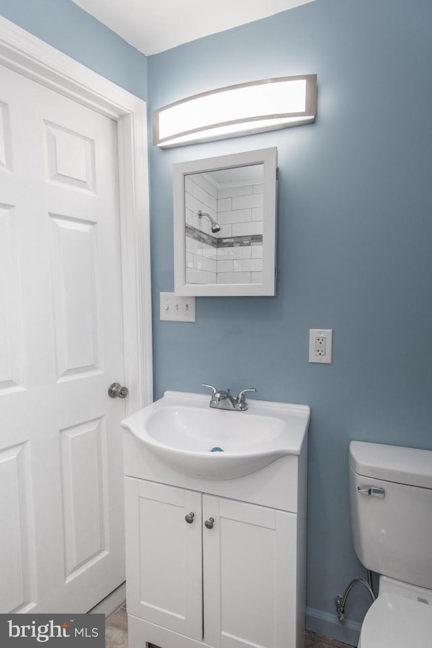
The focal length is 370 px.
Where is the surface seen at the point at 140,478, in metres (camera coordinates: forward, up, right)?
(1.28, -0.54, -0.26)

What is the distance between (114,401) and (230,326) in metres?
0.60

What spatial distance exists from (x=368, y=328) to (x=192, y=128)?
988 millimetres

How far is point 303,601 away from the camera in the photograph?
52.4 inches

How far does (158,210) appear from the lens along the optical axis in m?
1.61

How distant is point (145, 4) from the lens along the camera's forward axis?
129 cm

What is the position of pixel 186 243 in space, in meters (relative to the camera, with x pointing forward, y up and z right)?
(1.47, 0.32, -0.12)

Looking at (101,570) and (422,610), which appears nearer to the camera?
(422,610)

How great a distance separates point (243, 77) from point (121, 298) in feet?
3.24

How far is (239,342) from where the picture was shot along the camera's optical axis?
149 cm

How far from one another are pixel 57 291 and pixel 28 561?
3.04ft

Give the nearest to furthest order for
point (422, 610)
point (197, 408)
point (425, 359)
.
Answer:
1. point (422, 610)
2. point (425, 359)
3. point (197, 408)

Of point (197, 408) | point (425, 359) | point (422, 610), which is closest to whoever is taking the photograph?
point (422, 610)

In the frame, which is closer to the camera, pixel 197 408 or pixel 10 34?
pixel 10 34

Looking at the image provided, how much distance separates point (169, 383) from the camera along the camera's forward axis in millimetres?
1646

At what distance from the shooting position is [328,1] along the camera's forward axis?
125 centimetres

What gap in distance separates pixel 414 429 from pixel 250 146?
118 cm

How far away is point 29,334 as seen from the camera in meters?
1.23

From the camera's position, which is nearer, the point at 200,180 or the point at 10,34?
the point at 10,34

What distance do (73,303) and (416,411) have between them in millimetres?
1274

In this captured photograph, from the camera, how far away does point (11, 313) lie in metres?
1.18

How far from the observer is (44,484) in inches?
51.3

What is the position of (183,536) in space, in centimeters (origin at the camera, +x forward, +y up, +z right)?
(123, -71, -11)
